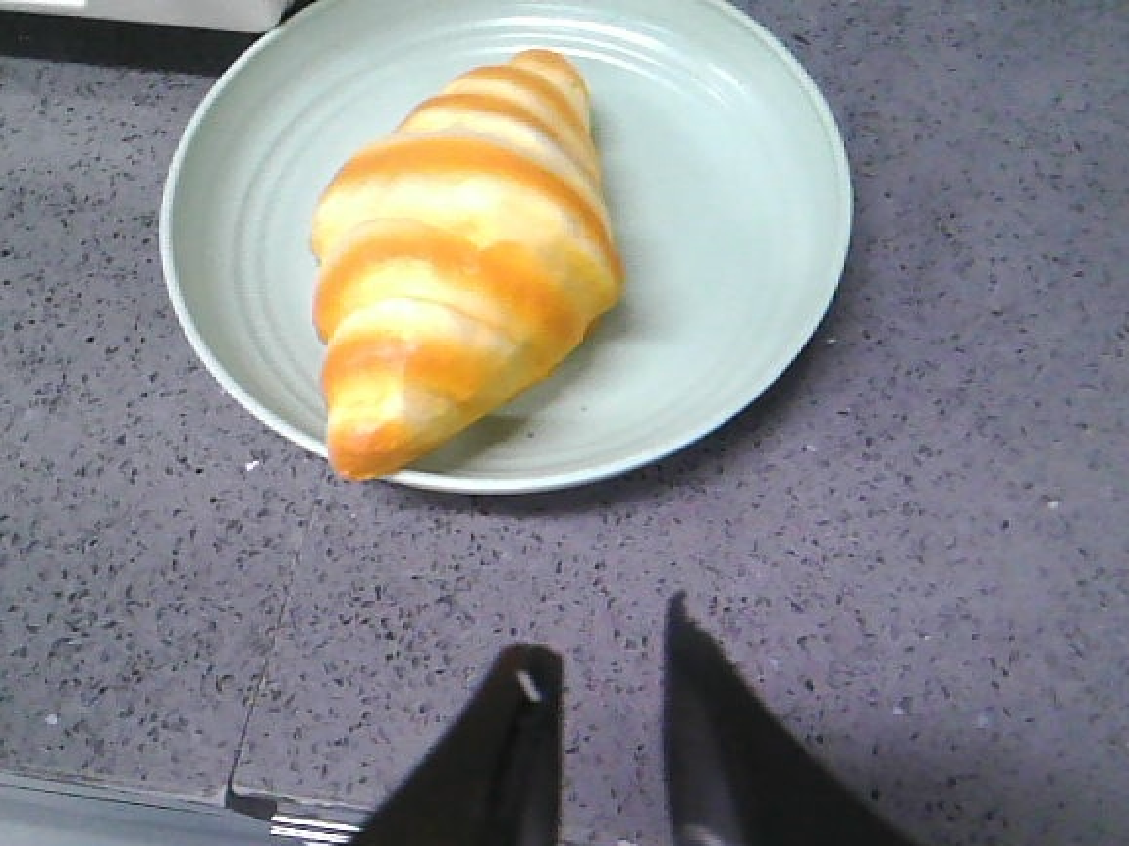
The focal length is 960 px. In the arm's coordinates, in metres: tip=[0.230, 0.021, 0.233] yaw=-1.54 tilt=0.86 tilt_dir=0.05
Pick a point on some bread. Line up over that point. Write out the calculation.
Bread: pixel (466, 250)
Going straight down, the gripper lands at: (628, 843)
Error right in the picture ~ -0.033 m
Error up in the picture ~ 0.127 m
Picture right, in the arm's axes = (cos(yaw), sin(yaw)) = (cos(-1.54), sin(-1.54)) = (0.031, -1.000)
Picture up, in the arm's axes = (-sin(yaw), cos(yaw)) = (1.000, 0.031)
Move = error right * picture right + error up * picture up = -0.033 * (0.031, -1.000) + 0.127 * (1.000, 0.031) = (0.126, 0.037) m
Goal = tip + move = (0.230, 0.021) + (0.126, 0.037) = (0.356, 0.058) m
Distance to move = sqrt(0.126**2 + 0.037**2) = 0.131 m
Lined up to begin with (within 0.02 m)? 0.131 >= 0.02, so no
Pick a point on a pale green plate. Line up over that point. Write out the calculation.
Pale green plate: pixel (727, 177)
Going straight down, the gripper lands at: (628, 843)
Error right in the picture ~ 0.039 m
Error up in the picture ~ 0.197 m
Picture right, in the arm's axes = (cos(yaw), sin(yaw)) = (cos(-1.54), sin(-1.54)) = (0.031, -1.000)
Picture up, in the arm's axes = (-sin(yaw), cos(yaw)) = (1.000, 0.031)
Move = error right * picture right + error up * picture up = 0.039 * (0.031, -1.000) + 0.197 * (1.000, 0.031) = (0.198, -0.033) m
Goal = tip + move = (0.230, 0.021) + (0.198, -0.033) = (0.428, -0.012) m
Distance to move = sqrt(0.198**2 + (-0.033)**2) = 0.201 m
Lined up to begin with (within 0.02 m)? 0.201 >= 0.02, so no
